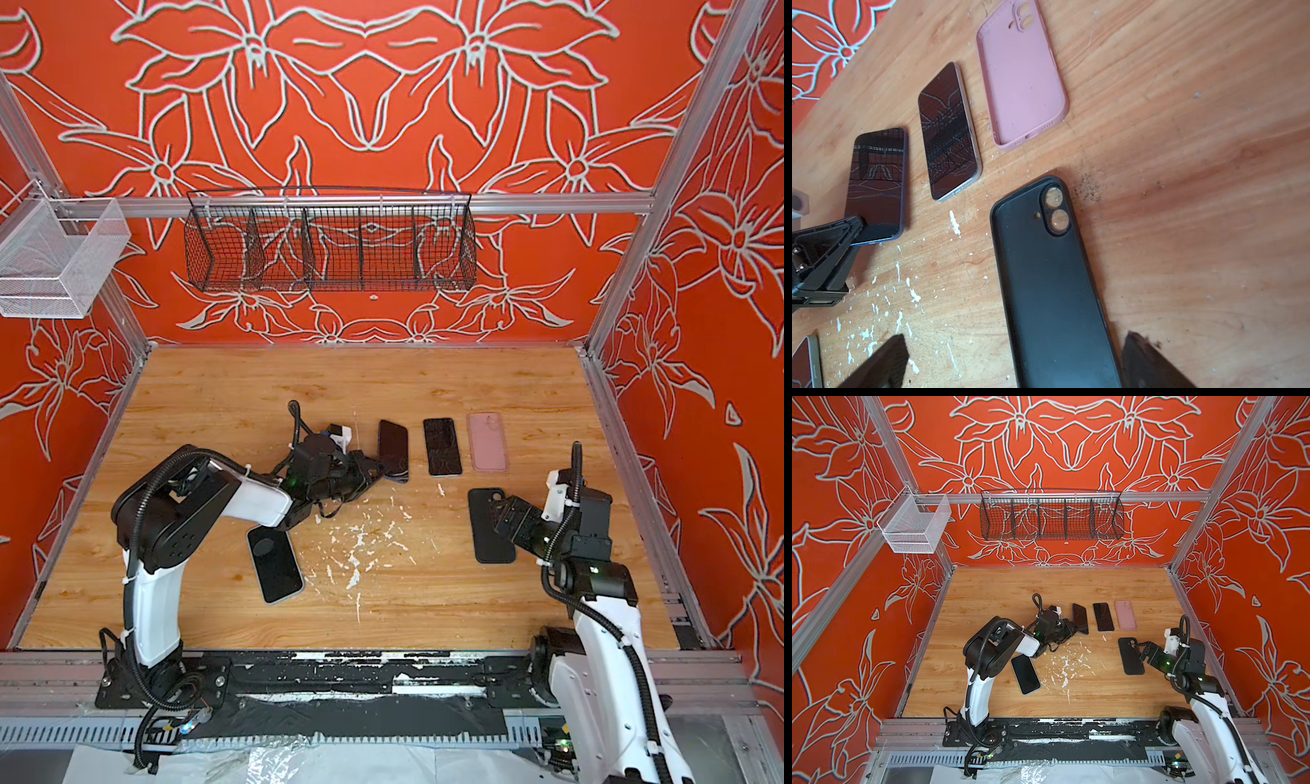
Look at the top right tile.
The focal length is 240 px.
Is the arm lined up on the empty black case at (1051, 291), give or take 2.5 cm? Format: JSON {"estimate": false}
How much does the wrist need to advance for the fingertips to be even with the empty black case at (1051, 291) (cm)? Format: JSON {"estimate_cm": 7.1}
